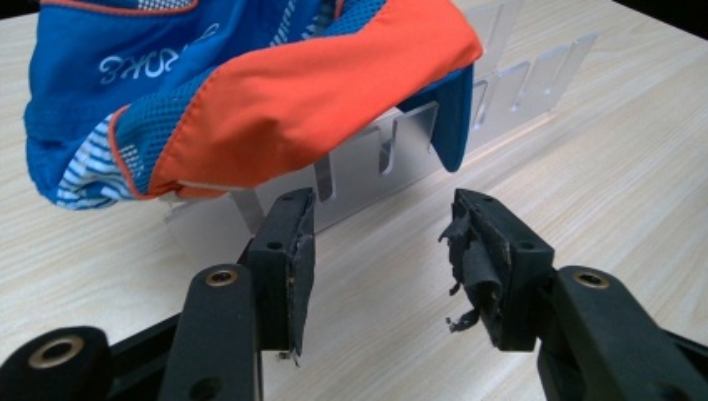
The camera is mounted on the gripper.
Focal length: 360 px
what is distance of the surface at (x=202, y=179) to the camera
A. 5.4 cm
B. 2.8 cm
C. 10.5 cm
C.
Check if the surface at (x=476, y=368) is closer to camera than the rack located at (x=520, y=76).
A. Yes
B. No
A.
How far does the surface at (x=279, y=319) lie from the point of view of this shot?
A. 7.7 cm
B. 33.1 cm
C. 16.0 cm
A.
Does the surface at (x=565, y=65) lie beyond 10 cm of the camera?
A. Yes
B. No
A.
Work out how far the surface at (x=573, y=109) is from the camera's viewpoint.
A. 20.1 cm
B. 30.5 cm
B.
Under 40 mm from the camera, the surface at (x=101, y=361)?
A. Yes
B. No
B.
